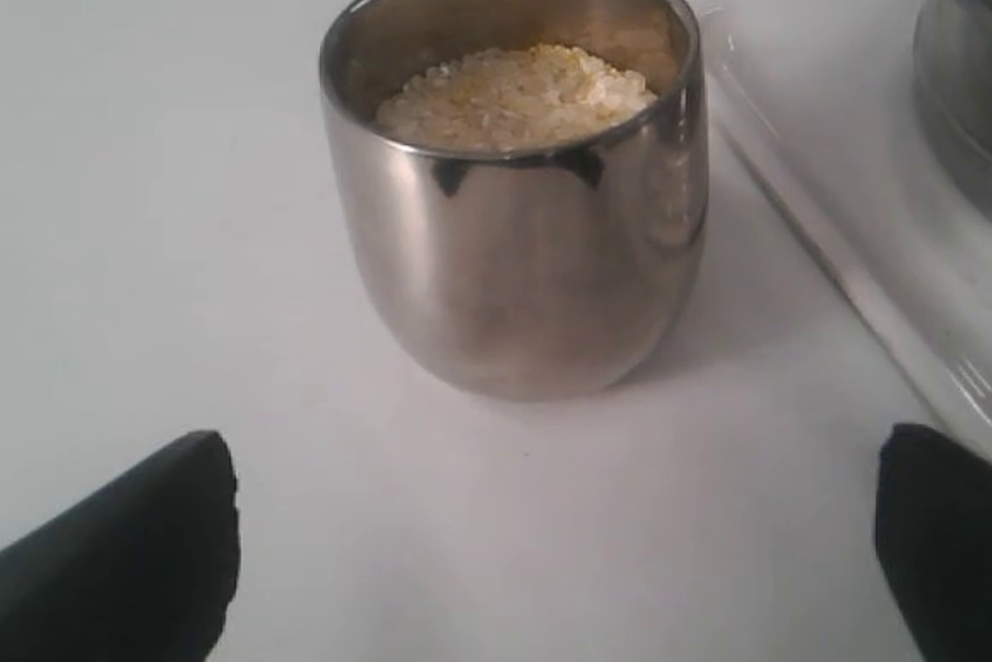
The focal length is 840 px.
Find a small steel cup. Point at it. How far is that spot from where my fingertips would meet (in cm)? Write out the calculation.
Where the fingertips would meet: pixel (556, 487), depth ≈ 12.0 cm
Small steel cup: pixel (525, 274), depth ≈ 14.6 cm
Ahead = object depth - fingertip depth = 14.6 - 12.0 = 2.6 cm
Right of the fingertips ≈ -0.5 cm
Down from the fingertips ≈ -3.0 cm
Total distance = sqrt(ahead^2 + right^2 + down^2) = sqrt(2.6^2 + (-0.5)^2 + (-3.0)^2) = 4.0 cm
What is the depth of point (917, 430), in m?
0.112
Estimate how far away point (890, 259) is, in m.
0.206
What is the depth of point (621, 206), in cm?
14.4
